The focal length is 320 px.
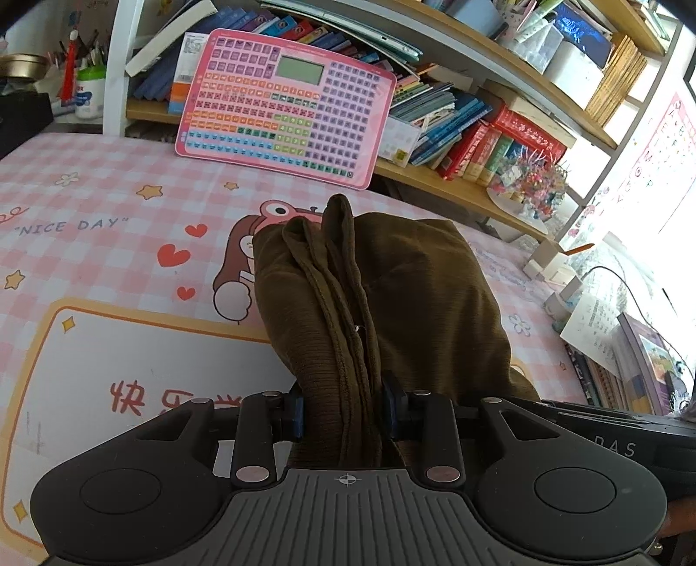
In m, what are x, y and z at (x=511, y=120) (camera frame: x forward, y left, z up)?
(0.532, -0.332, 0.368)

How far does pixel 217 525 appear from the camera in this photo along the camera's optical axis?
43 millimetres

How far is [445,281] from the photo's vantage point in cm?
18.1

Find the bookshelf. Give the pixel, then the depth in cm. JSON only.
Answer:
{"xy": [470, 187], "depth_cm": 64.9}

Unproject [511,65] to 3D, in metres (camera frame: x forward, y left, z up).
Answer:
(0.391, -0.273, 0.397)

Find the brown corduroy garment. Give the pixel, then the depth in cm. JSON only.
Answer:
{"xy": [392, 296], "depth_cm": 17.3}

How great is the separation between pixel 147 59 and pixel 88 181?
0.208 meters

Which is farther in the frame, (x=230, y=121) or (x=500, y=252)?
(x=500, y=252)

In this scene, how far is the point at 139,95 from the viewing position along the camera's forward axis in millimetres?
416

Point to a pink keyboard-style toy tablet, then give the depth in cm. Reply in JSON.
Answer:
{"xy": [287, 109], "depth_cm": 42.5}

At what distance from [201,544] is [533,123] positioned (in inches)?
29.91

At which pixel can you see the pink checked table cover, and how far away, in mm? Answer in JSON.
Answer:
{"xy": [109, 209], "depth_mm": 287}

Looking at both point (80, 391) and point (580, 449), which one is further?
point (80, 391)

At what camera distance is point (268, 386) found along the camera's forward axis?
23.4 centimetres

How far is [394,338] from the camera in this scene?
164mm

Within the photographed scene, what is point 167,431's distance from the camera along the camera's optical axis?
7.5cm

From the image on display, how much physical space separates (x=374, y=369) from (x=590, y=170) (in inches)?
29.01

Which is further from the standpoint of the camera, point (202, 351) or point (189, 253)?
point (189, 253)

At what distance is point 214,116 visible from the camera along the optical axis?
0.396 metres

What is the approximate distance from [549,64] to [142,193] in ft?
2.150

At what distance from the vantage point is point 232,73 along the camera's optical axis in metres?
0.377
